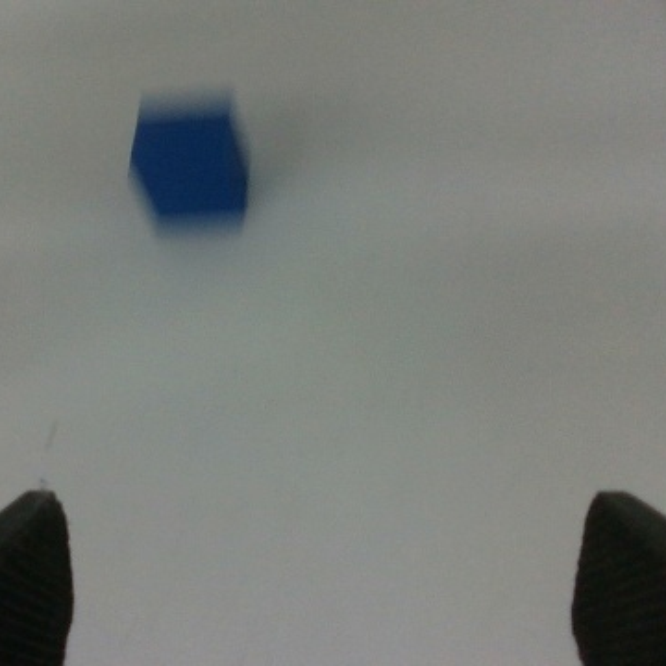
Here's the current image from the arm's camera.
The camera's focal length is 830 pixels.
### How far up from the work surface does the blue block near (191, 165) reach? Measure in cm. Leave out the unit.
4.9

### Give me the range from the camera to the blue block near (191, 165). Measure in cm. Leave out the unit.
42.2

